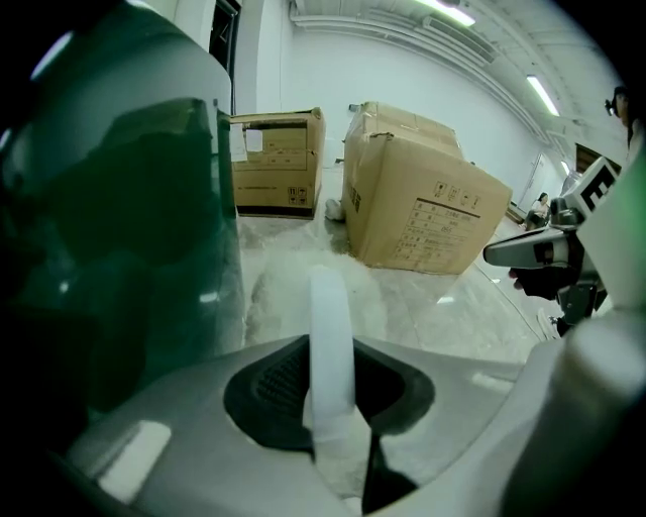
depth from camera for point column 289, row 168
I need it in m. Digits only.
0.633
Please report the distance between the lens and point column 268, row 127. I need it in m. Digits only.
0.497
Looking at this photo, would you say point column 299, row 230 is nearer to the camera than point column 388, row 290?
no
